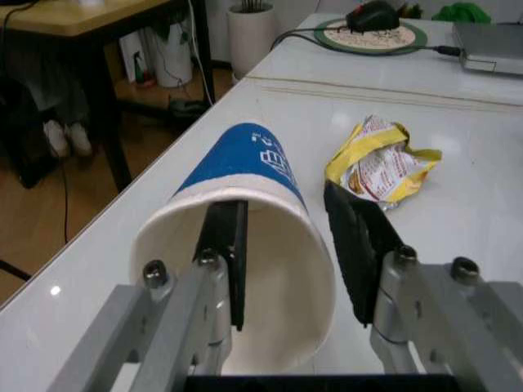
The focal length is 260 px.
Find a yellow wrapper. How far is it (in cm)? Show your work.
Position in the image: (374, 165)
Endpoints: (347, 140), (419, 189)
Size in the image = √((419 - 347)² + (189 - 140)²) = 87 px
Physical size ≈ 7.4 cm
Distance from the camera = focal length × physical size / size in the image = 260 × 7.4 / 87 = 22.1 cm
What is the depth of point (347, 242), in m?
0.116
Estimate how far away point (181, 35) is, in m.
2.244
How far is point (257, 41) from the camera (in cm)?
209.0
